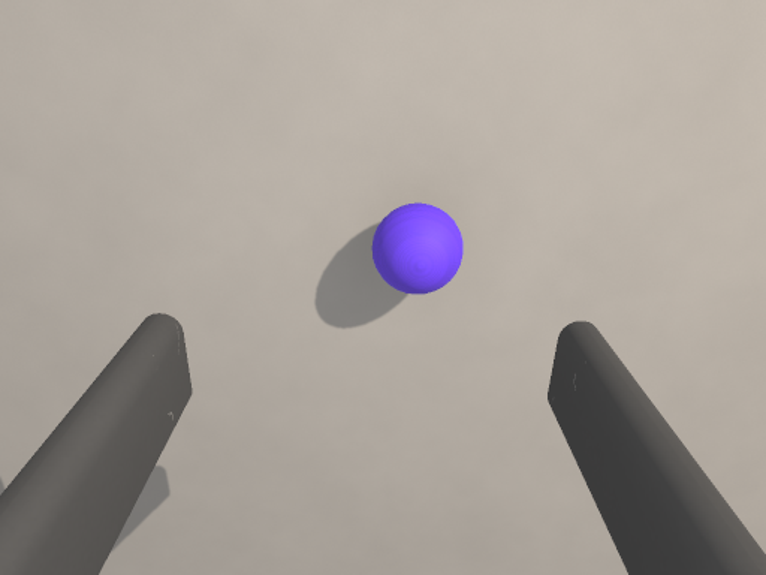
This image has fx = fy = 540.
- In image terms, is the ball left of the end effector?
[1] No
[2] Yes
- 1
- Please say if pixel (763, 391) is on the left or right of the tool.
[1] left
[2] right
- 2
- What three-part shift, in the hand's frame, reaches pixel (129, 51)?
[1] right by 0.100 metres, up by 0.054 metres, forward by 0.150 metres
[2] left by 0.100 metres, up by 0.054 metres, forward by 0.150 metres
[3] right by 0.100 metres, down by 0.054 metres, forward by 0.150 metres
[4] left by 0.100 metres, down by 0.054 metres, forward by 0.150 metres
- 2
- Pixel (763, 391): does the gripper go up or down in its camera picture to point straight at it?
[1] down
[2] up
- 1
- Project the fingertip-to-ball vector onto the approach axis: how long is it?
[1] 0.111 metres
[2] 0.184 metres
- 1
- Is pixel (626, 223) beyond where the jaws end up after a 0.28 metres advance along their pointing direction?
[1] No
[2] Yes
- 1
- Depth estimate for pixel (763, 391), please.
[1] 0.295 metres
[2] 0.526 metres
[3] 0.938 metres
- 1
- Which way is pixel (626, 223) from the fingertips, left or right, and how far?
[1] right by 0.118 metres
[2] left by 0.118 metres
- 1
